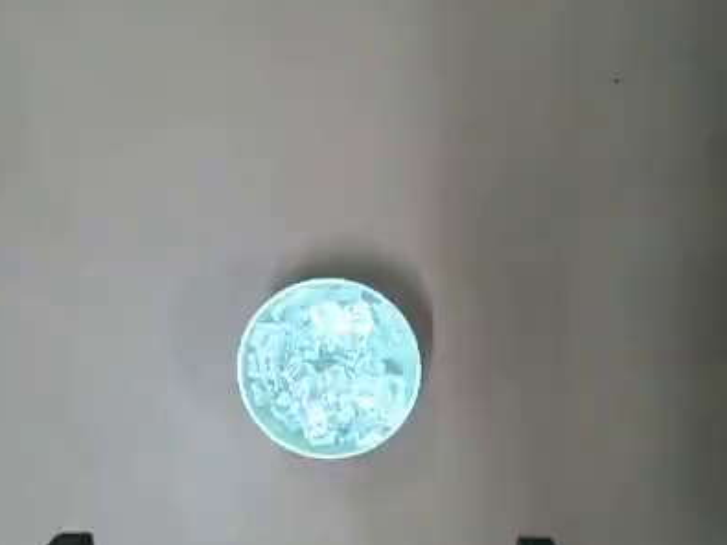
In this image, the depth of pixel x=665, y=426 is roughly fifty-eight centimetres.
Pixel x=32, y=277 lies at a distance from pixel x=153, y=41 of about twenty-one centimetres.
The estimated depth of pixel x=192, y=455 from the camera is fifty-eight centimetres.
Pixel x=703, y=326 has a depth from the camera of fifty-eight centimetres.
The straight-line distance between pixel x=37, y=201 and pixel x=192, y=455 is twenty-four centimetres.
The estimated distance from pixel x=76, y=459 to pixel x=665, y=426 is forty-nine centimetres.
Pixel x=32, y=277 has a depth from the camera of fifty-six centimetres.
